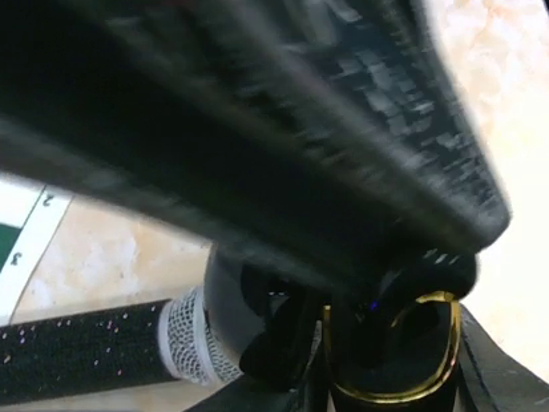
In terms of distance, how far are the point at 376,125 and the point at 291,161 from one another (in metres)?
0.010

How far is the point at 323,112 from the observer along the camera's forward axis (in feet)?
0.190

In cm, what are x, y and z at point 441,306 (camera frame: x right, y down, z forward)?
(2.6, 1.6, 8.6)

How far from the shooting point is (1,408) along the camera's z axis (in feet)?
1.031

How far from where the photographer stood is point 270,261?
0.076 m

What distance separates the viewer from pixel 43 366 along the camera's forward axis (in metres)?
0.284

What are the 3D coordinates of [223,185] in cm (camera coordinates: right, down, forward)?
(-0.5, -0.2, 6.9)

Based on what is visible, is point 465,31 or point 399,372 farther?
point 465,31

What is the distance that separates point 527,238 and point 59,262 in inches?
10.13

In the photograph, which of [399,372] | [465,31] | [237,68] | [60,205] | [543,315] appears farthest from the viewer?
[60,205]

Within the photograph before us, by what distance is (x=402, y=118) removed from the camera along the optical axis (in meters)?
0.065

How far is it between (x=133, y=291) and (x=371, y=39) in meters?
0.283

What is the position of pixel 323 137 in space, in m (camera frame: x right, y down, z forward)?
(0.005, -0.007, 0.060)

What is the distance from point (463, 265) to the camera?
77 mm

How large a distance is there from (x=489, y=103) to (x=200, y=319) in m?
0.196

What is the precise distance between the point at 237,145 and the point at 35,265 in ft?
1.037

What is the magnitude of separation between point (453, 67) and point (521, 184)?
0.085 metres

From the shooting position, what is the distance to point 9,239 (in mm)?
362

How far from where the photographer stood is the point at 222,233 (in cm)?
7.3

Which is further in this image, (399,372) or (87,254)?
(87,254)

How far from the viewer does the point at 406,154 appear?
63 millimetres

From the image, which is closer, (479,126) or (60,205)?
(479,126)

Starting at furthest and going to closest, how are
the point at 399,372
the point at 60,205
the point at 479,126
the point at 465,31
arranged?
the point at 60,205 > the point at 465,31 > the point at 479,126 > the point at 399,372
